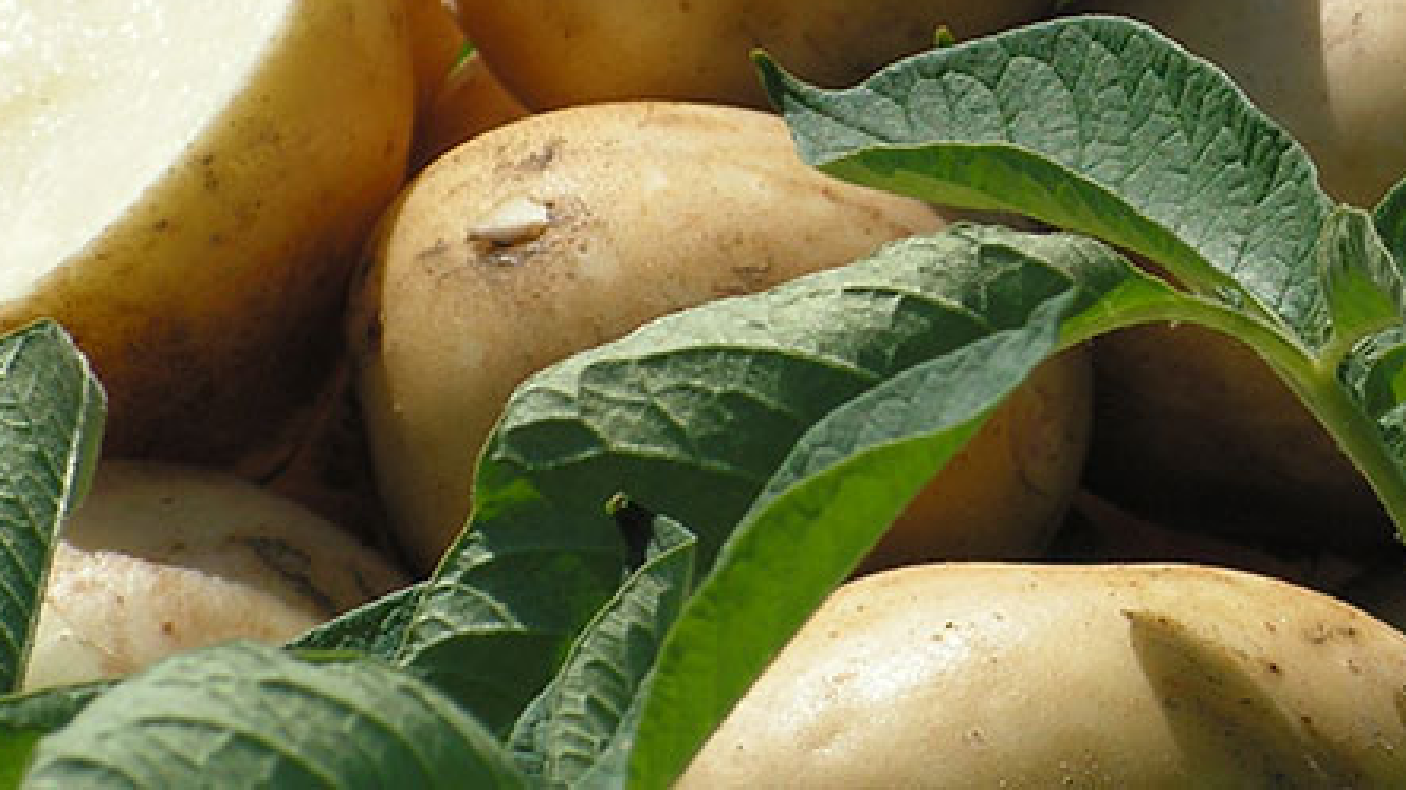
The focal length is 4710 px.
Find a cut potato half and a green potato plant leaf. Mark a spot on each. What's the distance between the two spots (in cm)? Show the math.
Cut potato half: at (106, 147), depth ≈ 50.3 cm
Green potato plant leaf: at (722, 429), depth ≈ 39.3 cm
Offset across the image ≈ 8.3 cm
Depth offset = 50.3 − 39.3 = 11.0 cm
Distance = √(offset across the image² + depth offset²) = √(8.3² + 11.0²) = 13.8 cm
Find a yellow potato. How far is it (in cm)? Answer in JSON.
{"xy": [639, 261], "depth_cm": 48.2}
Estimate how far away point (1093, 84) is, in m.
0.420
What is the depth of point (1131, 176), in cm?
41.7
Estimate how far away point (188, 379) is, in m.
0.500
